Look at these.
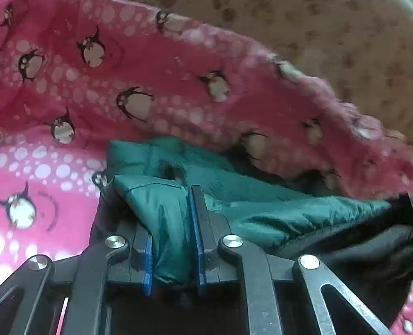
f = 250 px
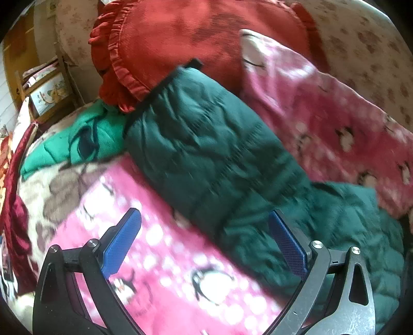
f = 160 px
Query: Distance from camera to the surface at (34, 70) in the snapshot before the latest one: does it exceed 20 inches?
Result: No
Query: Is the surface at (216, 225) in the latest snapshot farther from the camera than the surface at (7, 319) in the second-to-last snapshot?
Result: Yes
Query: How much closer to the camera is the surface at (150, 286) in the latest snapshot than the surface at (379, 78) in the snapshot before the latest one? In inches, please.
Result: 10.2 inches
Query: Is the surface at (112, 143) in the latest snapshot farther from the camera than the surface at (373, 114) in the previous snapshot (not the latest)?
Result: No
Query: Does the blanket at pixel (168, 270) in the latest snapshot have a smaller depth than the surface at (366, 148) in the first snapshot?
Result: Yes
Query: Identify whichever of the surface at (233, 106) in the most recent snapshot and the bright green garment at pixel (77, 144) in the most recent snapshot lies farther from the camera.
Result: The bright green garment at pixel (77, 144) in the most recent snapshot
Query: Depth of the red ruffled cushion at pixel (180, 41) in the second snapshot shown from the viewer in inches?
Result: Approx. 6.0 inches
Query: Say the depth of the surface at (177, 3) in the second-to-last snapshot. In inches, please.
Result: Approx. 12.2 inches
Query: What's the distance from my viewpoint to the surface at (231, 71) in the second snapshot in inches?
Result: Approx. 6.6 inches
